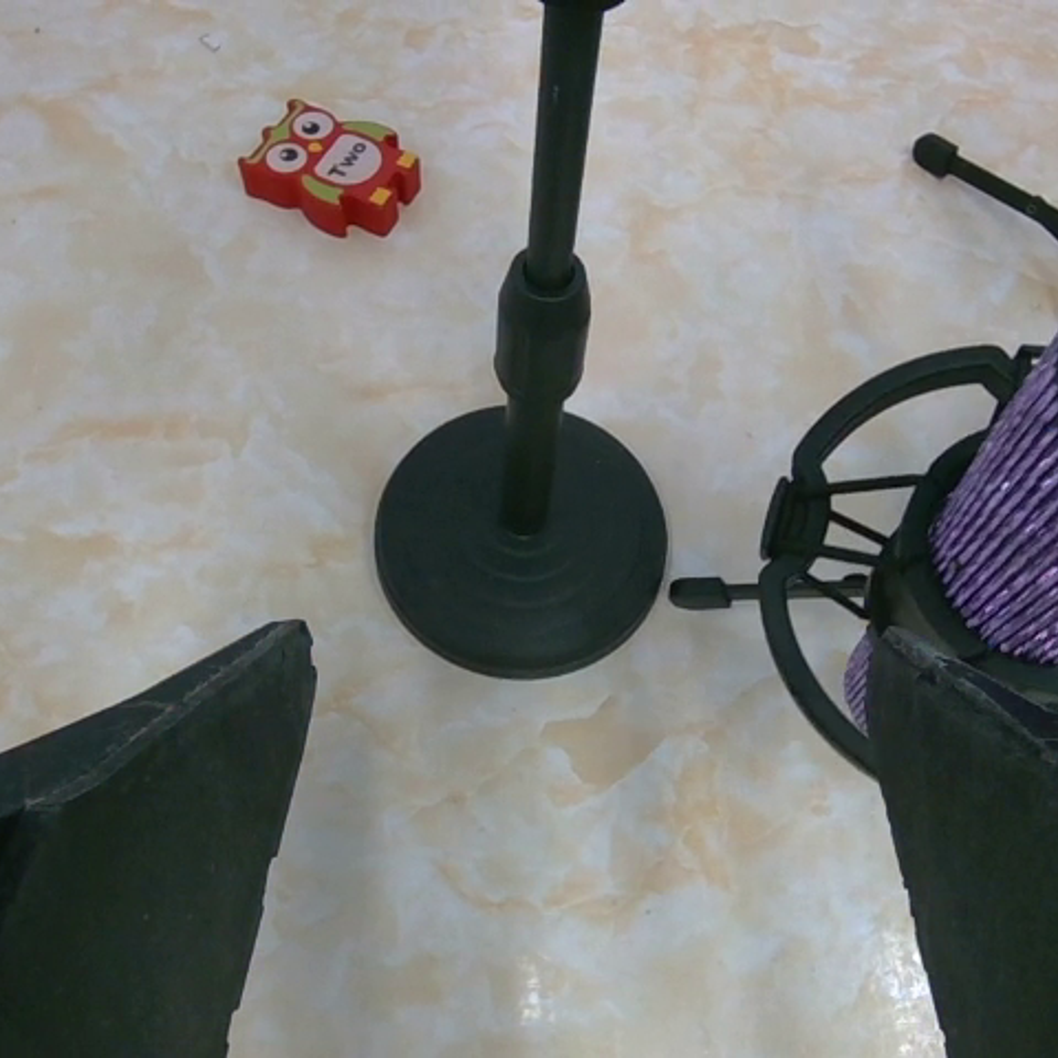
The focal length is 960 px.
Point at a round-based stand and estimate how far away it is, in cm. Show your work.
Location: (521, 605)
Endpoints: (378, 531), (665, 559)
Apparent size = √((665 − 378)² + (559 − 531)²) = 288 px
True size ≈ 10.7 cm
Distance = focal length × true size ÷ apparent size = 960 × 10.7 ÷ 288 = 35.7 cm
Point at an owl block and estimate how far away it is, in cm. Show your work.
Location: (327, 166)
Endpoints: (263, 134), (406, 204)
Apparent size = √((406 − 263)² + (204 − 134)²) = 159 px
True size ≈ 7.1 cm
Distance = focal length × true size ÷ apparent size = 960 × 7.1 ÷ 159 = 42.9 cm
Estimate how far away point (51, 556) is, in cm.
34.8
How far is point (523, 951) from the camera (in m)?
0.304
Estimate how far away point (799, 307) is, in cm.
43.3
